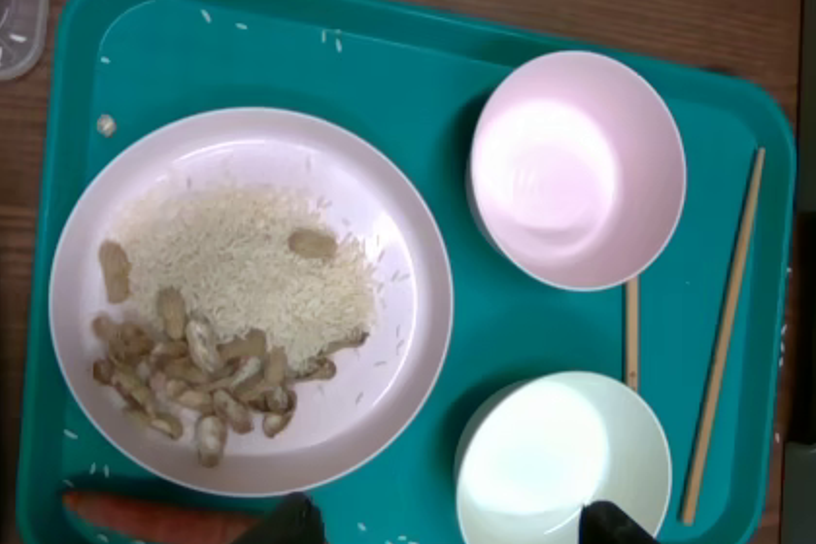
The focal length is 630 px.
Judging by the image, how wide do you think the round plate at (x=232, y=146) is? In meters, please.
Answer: Approx. 0.186m.
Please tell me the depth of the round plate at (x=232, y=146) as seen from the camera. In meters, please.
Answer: Approx. 0.306m.
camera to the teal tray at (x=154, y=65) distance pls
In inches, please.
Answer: Approx. 11.9in.
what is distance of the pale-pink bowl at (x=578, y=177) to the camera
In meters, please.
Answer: Approx. 0.362m.
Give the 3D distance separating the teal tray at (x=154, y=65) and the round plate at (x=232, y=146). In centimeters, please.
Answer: Approx. 5.3cm.
